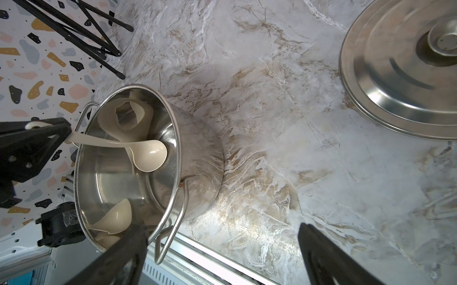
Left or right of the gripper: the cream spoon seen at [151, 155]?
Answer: left
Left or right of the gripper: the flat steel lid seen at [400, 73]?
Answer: right
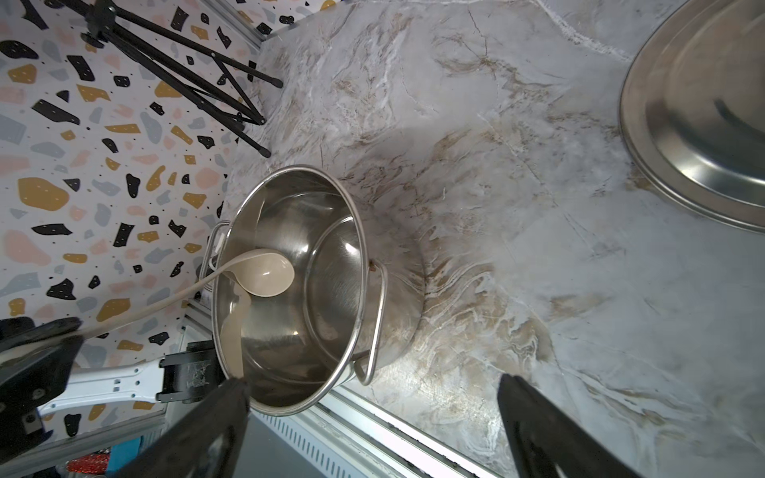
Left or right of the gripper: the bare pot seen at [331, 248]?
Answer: left
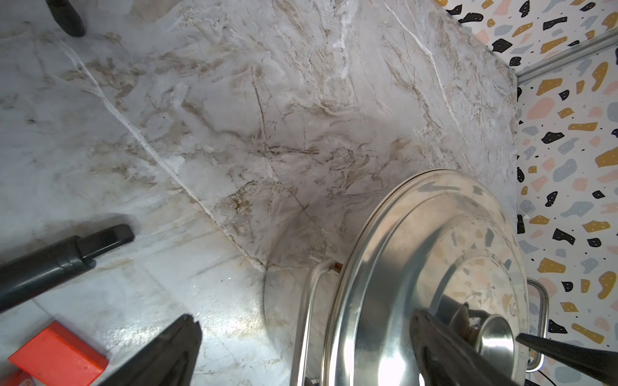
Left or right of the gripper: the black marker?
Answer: left
